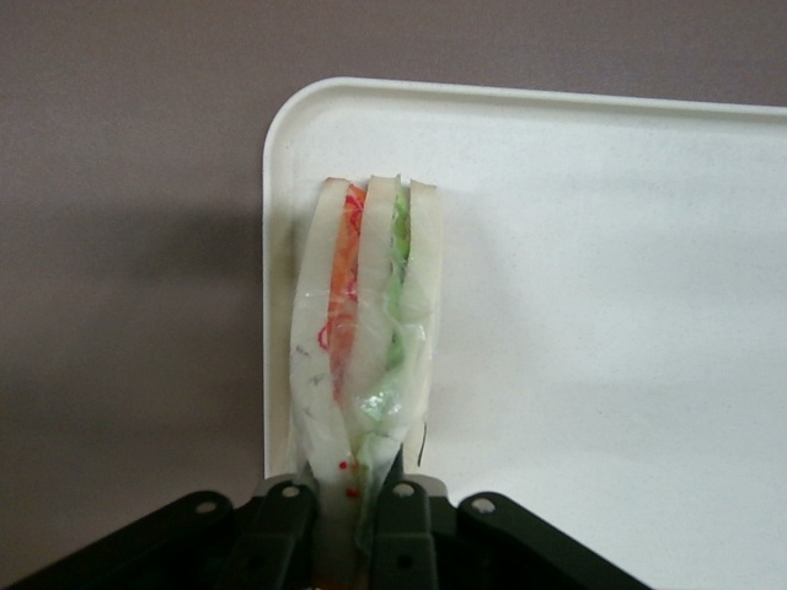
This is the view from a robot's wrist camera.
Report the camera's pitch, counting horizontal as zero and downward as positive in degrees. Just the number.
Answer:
79
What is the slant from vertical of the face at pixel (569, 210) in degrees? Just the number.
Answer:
89
